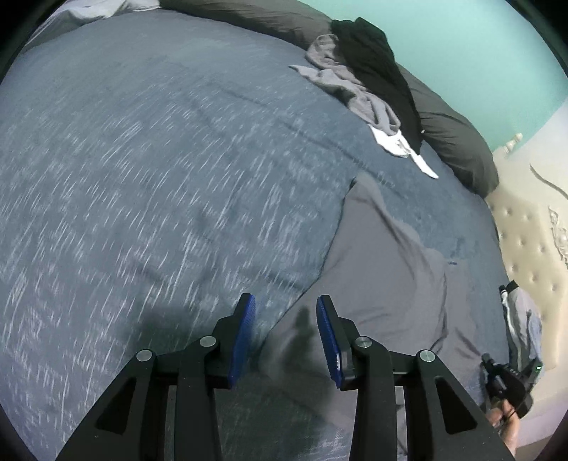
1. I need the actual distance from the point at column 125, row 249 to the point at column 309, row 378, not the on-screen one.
14.6 centimeters
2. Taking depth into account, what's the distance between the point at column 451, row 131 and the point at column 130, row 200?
106.4 centimeters
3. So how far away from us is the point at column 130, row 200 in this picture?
11.7 centimeters
